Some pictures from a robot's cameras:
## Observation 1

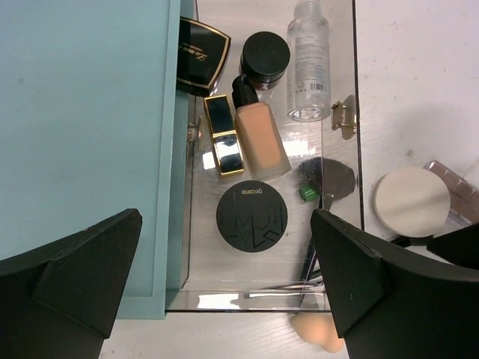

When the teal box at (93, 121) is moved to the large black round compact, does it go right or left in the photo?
right
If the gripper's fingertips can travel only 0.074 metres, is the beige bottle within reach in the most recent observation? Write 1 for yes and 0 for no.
0
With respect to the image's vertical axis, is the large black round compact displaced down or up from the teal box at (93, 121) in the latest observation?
down
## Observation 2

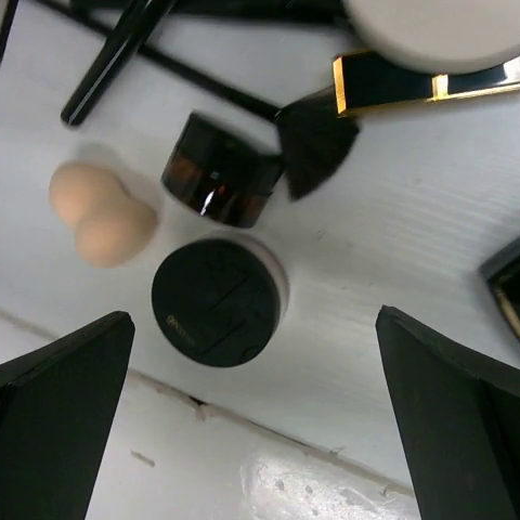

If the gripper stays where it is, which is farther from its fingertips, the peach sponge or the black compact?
the peach sponge
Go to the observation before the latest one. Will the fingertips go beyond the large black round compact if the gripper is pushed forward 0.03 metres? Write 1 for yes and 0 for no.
0
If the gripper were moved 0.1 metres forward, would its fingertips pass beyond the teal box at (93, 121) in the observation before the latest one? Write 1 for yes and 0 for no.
1
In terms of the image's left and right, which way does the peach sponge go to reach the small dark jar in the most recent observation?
right
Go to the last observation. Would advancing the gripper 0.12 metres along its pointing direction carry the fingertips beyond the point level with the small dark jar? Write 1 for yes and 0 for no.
1
